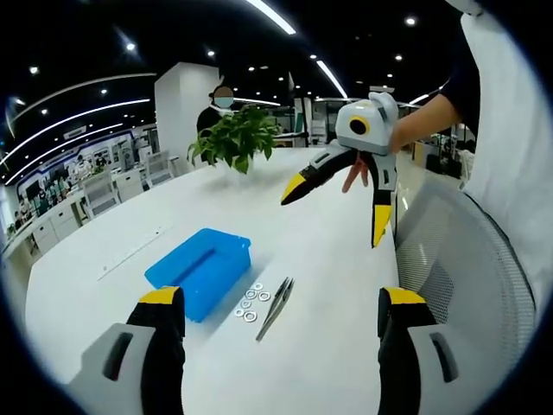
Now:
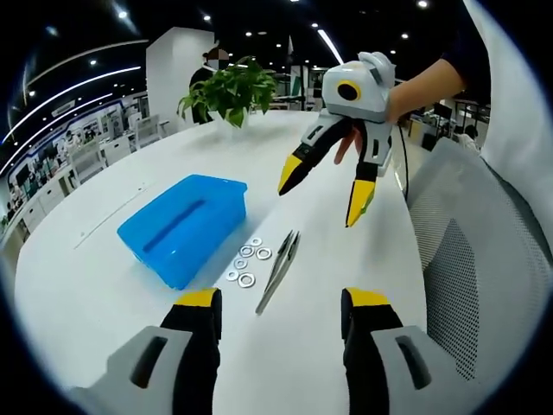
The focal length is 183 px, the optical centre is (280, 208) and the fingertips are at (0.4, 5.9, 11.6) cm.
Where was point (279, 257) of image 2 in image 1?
[276, 299]
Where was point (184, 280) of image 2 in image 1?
[201, 315]
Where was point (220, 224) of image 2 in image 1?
[230, 271]
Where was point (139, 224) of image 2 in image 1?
[163, 269]
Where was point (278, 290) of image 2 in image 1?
[274, 323]
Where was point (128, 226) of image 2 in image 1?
[154, 270]
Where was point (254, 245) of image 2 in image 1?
[257, 290]
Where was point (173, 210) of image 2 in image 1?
[190, 258]
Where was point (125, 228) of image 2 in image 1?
[151, 272]
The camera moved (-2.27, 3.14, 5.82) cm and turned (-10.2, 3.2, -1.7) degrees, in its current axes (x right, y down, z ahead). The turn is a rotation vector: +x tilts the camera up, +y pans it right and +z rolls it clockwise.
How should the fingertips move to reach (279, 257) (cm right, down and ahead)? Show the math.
Match in image 1: (276, 299)
Lens distortion: small
Corrected for the turn = (276, 299) rotated by (10.2, -3.2, 1.7) degrees = (264, 261)
Shift in x = 264 − 279 = -15 px
Pixels from centre = 264 − 280 = -16 px
Depth = (focal length × move right − pixels from centre × move ahead) / shift = (183 × (-2.27) − (-16) × 5.82) / (-15) = (-415.41 − (-93.12)) / (-15) = -322.29 / (-15) = 21.5 cm
Right of the camera = (x − centre x) × depth / focal length = (279 − 280) × 21.5 / 183 = -0.1 cm
Down from the camera = (y − centre y) × depth / focal length = (257 − 208) × 21.5 / 183 = 5.8 cm
From the fingertips = (right, down, depth) − fingertips = (-0.1, 5.8, 21.5) − (0.4, 5.9, 11.6) = (-0.5, -0.1, 9.9) cm
Is that point where the fingertips would close? no
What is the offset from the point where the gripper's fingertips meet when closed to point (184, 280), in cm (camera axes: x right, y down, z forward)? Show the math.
Match in image 1: (201, 315)
Lens distortion: too large to triangulate
Depth by eye ≈ 16.7 cm
Right of the camera ≈ -10.4 cm
Down from the camera ≈ 7.8 cm
From the fingertips = (right, down, depth) − fingertips = (-10.4, 7.8, 16.7) − (0.4, 5.9, 11.6) = (-10.8, 1.9, 5.1) cm
Is that point where the fingertips would close? no
